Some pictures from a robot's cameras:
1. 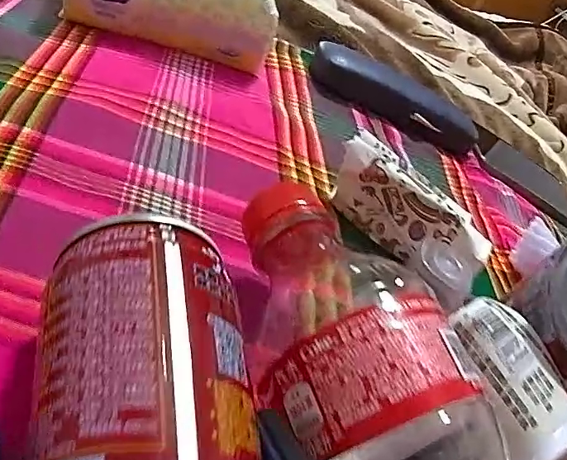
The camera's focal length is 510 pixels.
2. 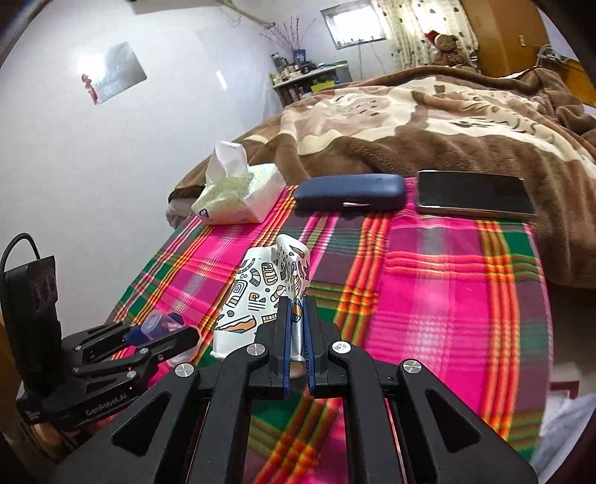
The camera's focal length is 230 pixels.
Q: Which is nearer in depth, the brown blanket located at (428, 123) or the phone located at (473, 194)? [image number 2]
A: The phone
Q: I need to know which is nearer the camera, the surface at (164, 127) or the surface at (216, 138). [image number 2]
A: The surface at (164, 127)
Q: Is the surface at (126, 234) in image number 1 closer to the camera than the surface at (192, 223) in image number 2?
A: Yes
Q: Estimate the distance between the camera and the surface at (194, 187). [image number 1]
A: 21.7 centimeters
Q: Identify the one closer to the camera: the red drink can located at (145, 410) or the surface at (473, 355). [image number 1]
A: The red drink can located at (145, 410)
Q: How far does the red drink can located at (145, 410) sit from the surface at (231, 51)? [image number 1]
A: 27.3 centimeters
